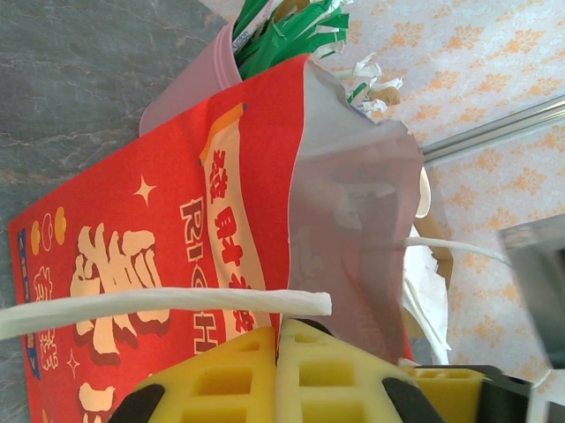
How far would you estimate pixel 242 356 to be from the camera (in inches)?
2.82

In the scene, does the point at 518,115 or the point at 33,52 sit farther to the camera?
the point at 518,115

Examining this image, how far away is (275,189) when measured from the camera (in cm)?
9.6

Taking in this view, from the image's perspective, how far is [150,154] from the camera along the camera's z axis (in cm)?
14.9

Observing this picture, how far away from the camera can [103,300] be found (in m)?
0.081

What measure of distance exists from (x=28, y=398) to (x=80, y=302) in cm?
23.8

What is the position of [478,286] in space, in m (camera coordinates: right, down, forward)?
(0.411, 0.154, 0.709)

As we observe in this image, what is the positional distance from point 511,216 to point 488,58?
314mm

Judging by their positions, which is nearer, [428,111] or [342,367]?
[342,367]

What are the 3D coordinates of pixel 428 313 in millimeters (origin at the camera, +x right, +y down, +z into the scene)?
(265, 178, 608)

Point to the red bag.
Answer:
(168, 219)

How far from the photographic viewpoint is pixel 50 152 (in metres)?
0.295

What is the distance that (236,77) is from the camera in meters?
0.254

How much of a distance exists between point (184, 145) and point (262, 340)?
8.5cm

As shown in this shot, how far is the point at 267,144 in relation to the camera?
0.331 ft

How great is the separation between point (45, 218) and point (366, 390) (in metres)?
0.224

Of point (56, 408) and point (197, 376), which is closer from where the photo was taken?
point (197, 376)

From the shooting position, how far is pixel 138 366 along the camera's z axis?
0.142m
